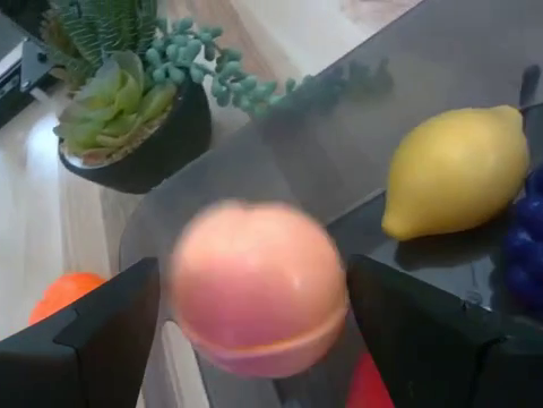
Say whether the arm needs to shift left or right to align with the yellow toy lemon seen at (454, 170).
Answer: right
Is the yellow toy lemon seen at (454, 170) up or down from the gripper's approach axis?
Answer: up
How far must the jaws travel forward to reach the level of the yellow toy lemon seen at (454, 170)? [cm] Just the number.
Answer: 2.8
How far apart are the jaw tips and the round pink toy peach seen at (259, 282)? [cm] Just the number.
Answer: 2.3
